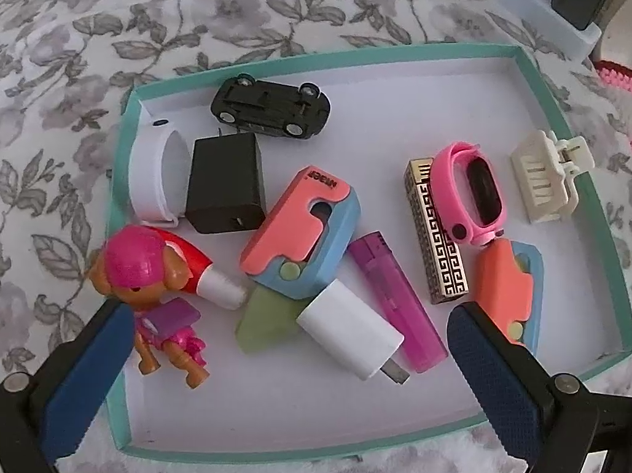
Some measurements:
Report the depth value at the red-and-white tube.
7 in
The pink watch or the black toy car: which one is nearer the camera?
the pink watch
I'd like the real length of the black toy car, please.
3 in
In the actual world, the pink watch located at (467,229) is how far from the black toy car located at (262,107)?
5 in
